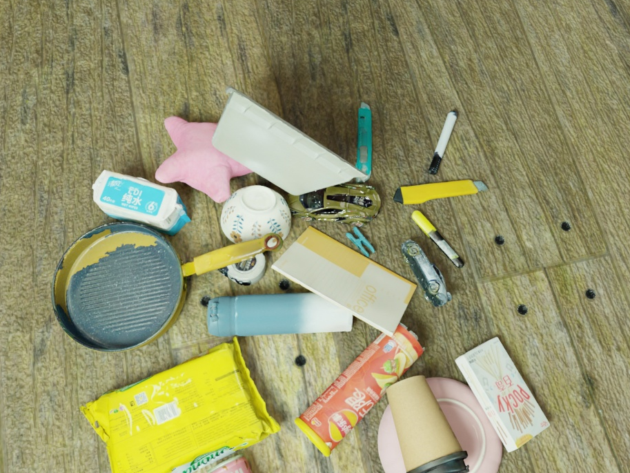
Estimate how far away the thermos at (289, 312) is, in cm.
97.2
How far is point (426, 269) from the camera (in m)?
1.01
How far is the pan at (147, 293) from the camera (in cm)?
94.2
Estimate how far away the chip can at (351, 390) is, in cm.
94.7
